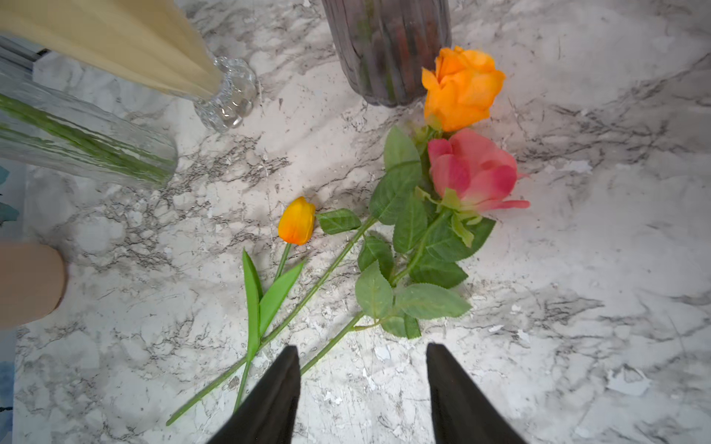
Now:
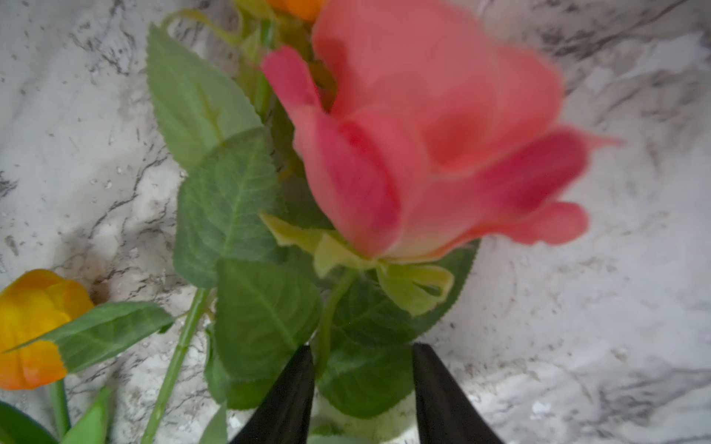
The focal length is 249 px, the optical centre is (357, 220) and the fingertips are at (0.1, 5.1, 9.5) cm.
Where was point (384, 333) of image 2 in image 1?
[446, 254]
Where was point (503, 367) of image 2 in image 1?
[499, 284]
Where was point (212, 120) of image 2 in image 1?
[400, 154]
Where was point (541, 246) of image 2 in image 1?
[521, 229]
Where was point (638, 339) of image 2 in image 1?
[563, 279]
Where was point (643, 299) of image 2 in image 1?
[565, 260]
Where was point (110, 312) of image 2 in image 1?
[341, 213]
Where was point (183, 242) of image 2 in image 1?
[377, 193]
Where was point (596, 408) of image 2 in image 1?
[542, 312]
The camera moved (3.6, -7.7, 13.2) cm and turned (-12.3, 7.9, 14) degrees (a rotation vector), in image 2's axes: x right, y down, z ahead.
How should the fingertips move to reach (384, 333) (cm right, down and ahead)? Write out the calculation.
Match in image 1: (446, 254)
Lens distortion: small
Corrected for the turn = (446, 254) rotated by (12.3, -7.9, -14) degrees = (408, 183)
Parallax in y = 183 - 333 = -150 px
Pixels from centre = 183 - 220 = -37 px
Depth = (focal length × move down - pixels from centre × move ahead) / parallax = (249 × (-7.7) - (-37) × 13.2) / (-150) = (-1917.3 - (-488.4)) / (-150) = -1428.9 / (-150) = 9.5 cm
Right of the camera ≈ 1.0 cm
Down from the camera ≈ 4.0 cm
Offset = (right, down, depth) - fingertips = (1.0, 4.0, 9.5) - (0.1, 5.1, 9.5) = (0.9, -1.1, 0.0) cm
Would closing now pinch that exact spot? yes
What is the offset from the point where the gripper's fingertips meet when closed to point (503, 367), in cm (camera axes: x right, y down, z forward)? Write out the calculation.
Match in image 1: (499, 284)
Lens distortion: small
Corrected for the turn = (499, 284) rotated by (12.3, -7.9, -14) degrees = (459, 198)
Parallax in y = 198 - 367 = -169 px
Pixels from centre = 198 - 220 = -22 px
Depth = (focal length × move down - pixels from centre × move ahead) / parallax = (249 × (-7.7) - (-22) × 13.2) / (-169) = (-1917.3 - (-290.4)) / (-169) = -1626.9 / (-169) = 9.6 cm
Right of the camera ≈ 5.7 cm
Down from the camera ≈ 5.3 cm
Offset = (right, down, depth) - fingertips = (5.7, 5.3, 9.6) - (0.1, 5.1, 9.5) = (5.6, 0.2, 0.1) cm
Would closing now pinch that exact spot? no
